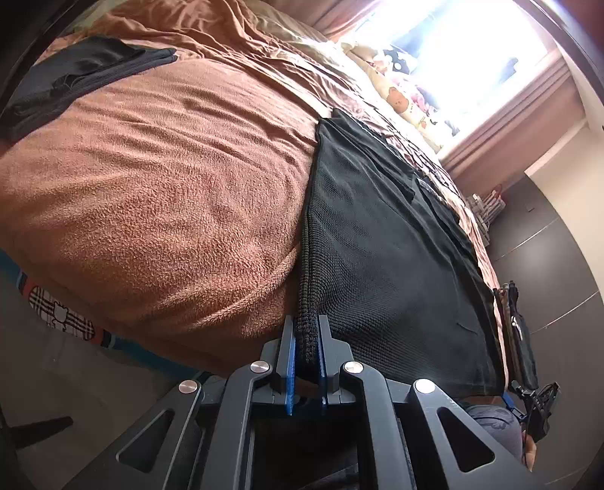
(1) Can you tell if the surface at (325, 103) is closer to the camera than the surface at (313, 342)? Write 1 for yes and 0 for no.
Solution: 0
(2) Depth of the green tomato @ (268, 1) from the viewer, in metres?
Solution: Not visible
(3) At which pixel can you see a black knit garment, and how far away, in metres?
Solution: (378, 241), 0.229m
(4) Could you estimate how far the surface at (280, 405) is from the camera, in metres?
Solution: 0.062m
